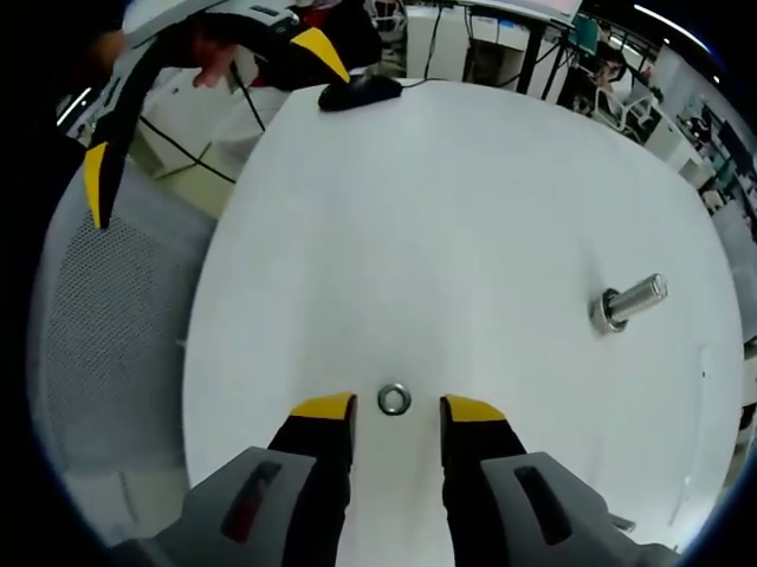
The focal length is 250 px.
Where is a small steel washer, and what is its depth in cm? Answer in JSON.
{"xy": [393, 398], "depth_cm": 13.0}
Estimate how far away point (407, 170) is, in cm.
19.5
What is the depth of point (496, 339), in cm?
14.0
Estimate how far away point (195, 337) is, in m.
0.145
